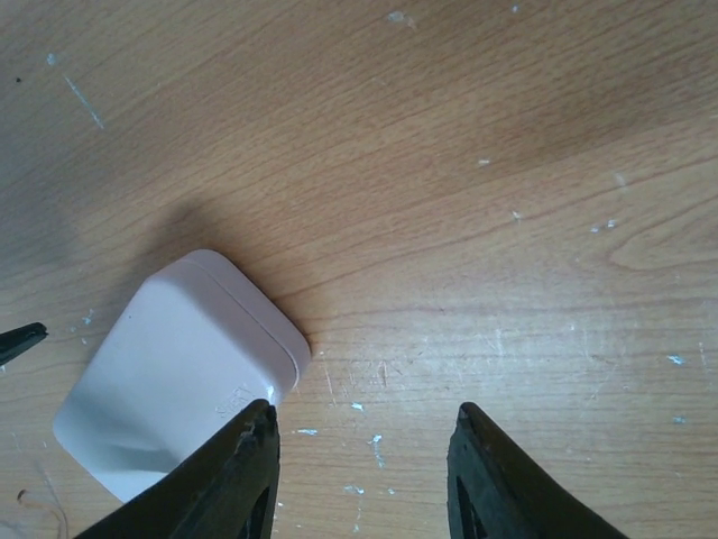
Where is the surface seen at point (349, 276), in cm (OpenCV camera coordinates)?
(-0.3, 0.3, 16.2)

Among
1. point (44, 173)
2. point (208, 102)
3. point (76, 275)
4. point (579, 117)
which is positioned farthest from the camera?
point (76, 275)

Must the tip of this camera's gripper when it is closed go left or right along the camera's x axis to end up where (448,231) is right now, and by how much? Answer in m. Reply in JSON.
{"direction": "right", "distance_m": 0.027}

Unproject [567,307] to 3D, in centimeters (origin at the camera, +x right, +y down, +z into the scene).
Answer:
(6.5, 1.2, 13.7)

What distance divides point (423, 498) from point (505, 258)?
12.2 centimetres

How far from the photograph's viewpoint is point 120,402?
7.71 inches

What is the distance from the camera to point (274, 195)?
0.16 m

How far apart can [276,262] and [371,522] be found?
0.14 metres

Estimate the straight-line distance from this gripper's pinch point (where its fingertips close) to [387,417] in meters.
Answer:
0.09

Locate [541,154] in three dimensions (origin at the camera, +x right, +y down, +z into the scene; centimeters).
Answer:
(5.1, -3.1, 12.2)

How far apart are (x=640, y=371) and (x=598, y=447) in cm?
3.5

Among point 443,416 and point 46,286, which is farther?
point 46,286

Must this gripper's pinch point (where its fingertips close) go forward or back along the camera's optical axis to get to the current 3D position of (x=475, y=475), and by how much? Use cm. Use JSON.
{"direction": "back", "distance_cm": 2.1}

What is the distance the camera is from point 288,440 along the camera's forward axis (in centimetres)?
21.3

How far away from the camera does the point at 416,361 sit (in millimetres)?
166

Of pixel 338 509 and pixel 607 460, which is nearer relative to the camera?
pixel 607 460

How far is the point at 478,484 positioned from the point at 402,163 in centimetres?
9.4

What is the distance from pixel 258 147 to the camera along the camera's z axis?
0.15m

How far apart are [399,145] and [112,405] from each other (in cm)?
17.3

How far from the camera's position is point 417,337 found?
162mm

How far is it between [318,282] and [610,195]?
0.330 ft

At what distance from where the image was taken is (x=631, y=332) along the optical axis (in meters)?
0.13

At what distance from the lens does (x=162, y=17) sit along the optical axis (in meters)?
0.15

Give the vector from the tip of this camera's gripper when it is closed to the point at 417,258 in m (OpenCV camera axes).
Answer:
(0.019, -0.035, 0.053)

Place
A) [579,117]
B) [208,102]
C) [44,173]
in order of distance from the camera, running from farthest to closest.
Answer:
[44,173] → [208,102] → [579,117]

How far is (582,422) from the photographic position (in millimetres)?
152
